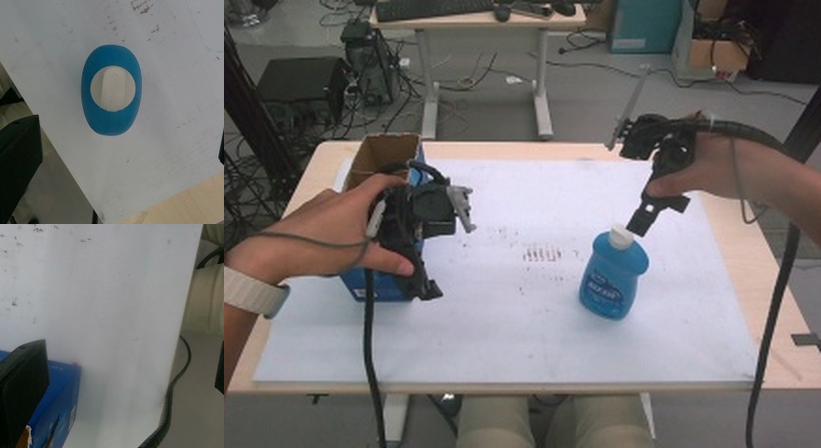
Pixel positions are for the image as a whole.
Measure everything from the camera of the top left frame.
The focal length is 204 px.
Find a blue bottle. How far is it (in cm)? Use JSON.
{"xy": [110, 121], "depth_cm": 17.5}
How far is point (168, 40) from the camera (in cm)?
32.5
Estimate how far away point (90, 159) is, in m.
0.36
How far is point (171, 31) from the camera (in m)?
0.32
